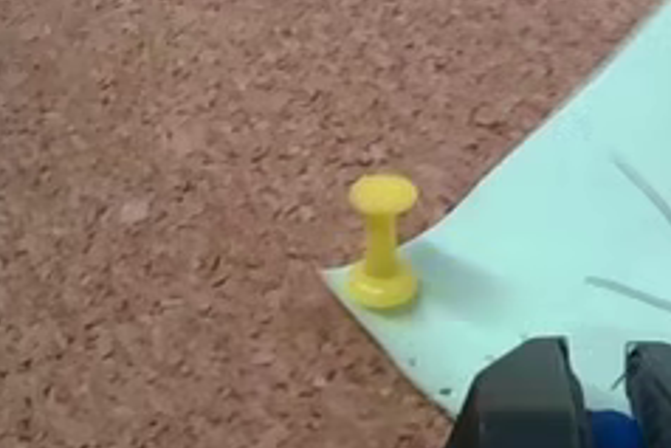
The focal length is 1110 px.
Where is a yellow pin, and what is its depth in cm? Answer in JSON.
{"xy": [382, 238], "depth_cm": 11.1}
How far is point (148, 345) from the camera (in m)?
0.113
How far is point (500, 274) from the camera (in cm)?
11.9
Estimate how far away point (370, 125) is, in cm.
13.4
